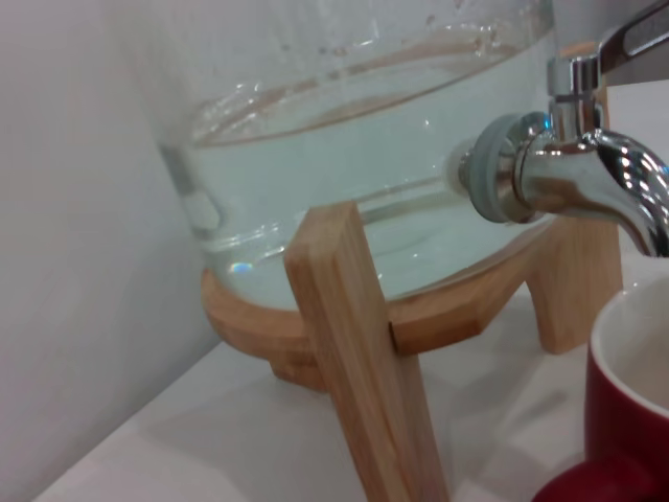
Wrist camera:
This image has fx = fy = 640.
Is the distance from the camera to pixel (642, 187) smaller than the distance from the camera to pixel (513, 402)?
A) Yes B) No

A) Yes

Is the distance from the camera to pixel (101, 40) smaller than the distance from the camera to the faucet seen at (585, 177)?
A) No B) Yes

A) No

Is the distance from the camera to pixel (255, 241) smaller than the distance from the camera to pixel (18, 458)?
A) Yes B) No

A) Yes

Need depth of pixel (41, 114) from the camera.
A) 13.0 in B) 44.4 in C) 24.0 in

A) 13.0 in

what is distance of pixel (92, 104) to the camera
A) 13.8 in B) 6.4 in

A) 13.8 in

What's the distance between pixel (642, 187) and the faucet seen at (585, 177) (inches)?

0.6 in.

